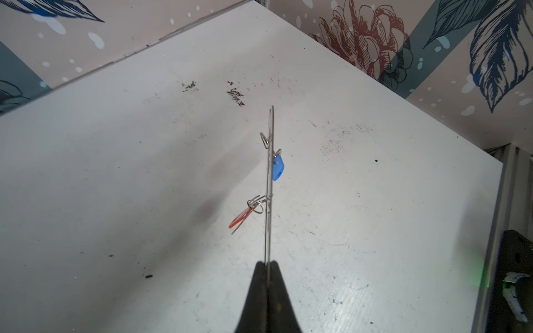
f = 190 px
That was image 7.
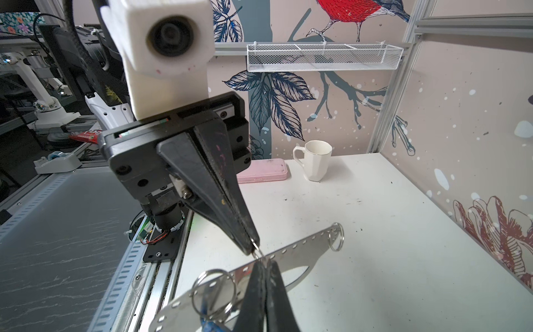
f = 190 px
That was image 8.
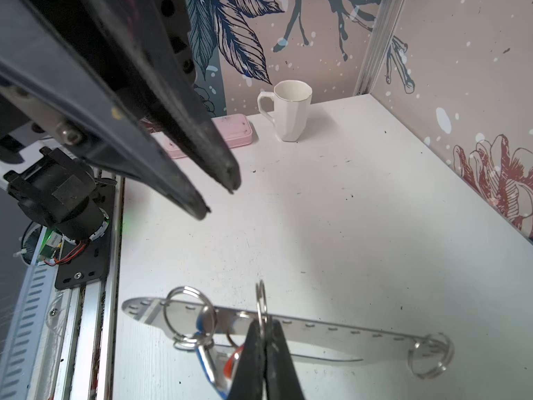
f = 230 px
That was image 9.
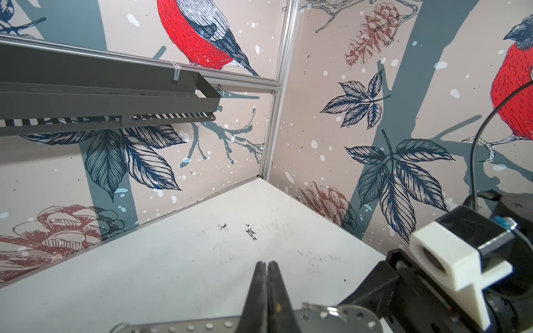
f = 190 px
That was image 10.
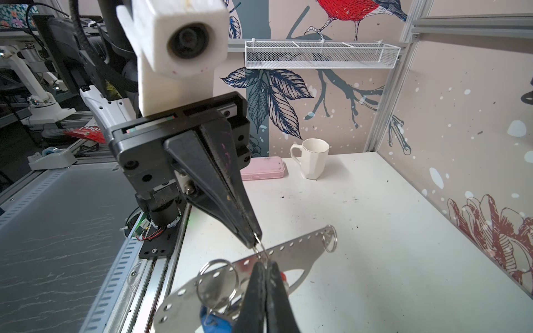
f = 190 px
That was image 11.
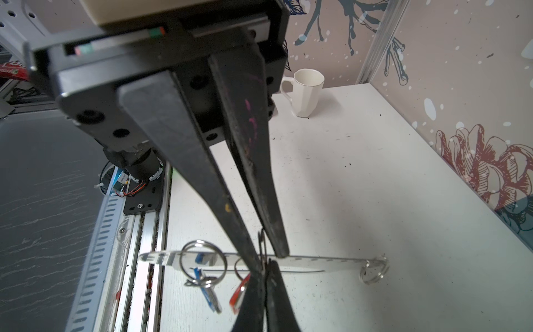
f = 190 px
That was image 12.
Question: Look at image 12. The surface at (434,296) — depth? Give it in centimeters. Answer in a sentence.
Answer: The camera sees the surface at (434,296) at a depth of 32.5 cm.

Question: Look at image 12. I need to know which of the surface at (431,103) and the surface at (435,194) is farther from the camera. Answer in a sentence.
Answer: Comparing how far the surface at (431,103) and the surface at (435,194) are from the camera, the farther is the surface at (431,103).

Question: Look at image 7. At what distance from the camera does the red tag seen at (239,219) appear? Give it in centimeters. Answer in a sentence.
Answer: As far as I can tell, the red tag seen at (239,219) is 27.2 cm from the camera.

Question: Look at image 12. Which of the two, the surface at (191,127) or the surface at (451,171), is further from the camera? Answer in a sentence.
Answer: Out of the surface at (191,127) and the surface at (451,171), the one further from the camera is the surface at (451,171).

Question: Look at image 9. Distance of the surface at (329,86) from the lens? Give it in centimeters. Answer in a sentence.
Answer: The camera sees the surface at (329,86) at a depth of 74.3 cm.

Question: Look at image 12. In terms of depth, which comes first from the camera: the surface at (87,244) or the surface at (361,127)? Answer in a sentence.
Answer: Looking at the surface at (87,244) and the surface at (361,127), the camera sits closer to the surface at (87,244).

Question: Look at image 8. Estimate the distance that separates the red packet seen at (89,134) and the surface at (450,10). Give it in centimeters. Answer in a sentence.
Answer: Measured point to point, the red packet seen at (89,134) and the surface at (450,10) are 133.1 cm apart.

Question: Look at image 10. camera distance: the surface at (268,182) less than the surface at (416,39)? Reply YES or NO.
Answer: NO

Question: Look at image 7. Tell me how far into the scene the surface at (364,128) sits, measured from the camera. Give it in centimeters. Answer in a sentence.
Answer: In camera coordinates, the surface at (364,128) has a depth of 38.0 cm.

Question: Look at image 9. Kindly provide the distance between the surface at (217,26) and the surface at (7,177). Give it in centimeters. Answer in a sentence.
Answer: The vector from the surface at (217,26) to the surface at (7,177) has a length of 48.0 cm.

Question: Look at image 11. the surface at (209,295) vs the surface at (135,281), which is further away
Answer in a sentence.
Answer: Between the surface at (135,281) and the surface at (209,295), the one that lies farther from the camera is the surface at (135,281).

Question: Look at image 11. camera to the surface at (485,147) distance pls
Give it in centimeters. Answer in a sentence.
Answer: The z-distance from the camera to the surface at (485,147) is 45.9 cm.

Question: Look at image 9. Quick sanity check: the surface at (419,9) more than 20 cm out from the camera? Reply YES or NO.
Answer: YES

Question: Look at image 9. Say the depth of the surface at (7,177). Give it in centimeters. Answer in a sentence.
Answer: From where the picture was taken, the surface at (7,177) is about 28.1 cm away.

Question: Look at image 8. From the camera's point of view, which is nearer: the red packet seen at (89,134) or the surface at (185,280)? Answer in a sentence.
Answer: When the red packet seen at (89,134) and the surface at (185,280) are compared by distance to the camera, the closer is the surface at (185,280).

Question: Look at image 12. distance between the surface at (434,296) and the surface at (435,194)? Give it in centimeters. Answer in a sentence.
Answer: The distance from the surface at (434,296) to the surface at (435,194) is 22.0 cm.

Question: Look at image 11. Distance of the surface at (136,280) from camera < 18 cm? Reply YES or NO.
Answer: NO

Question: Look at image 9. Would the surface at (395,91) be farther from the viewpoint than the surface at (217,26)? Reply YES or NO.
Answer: YES

